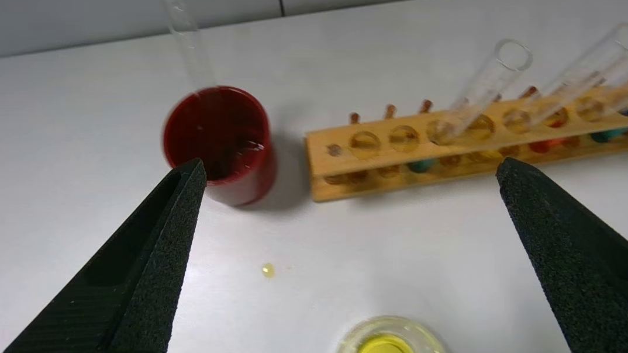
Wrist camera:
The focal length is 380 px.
- Tell me how far into the scene the point at x=275, y=206 sits, measured from the camera. Reply in plain English.
- The point at x=275, y=206 appears at a camera distance of 14.1in.
- i need the depth for the point at x=159, y=93
Reply in plain English.
- The distance between the lens and the point at x=159, y=93 is 16.0in.
- From the camera's point of view, is the point at x=461, y=315 more than 9in away? Write 1 for yes and 0 for no.
- 1
- What's the camera depth reading for the point at x=430, y=2? Reply in plain English.
- From the viewpoint of this photo, the point at x=430, y=2 is 16.8in away.
- How much distance separates the camera from the point at x=193, y=319? Reply in plain English.
- The point at x=193, y=319 sits 13.1in from the camera.
- Could you estimate how far the point at x=425, y=175 is from the camera? Reply in plain English.
- The point at x=425, y=175 sits 13.7in from the camera.
- How far back from the lens is the point at x=118, y=163? Reply in plain English.
- Along the camera's viewing axis, the point at x=118, y=163 is 15.1in out.
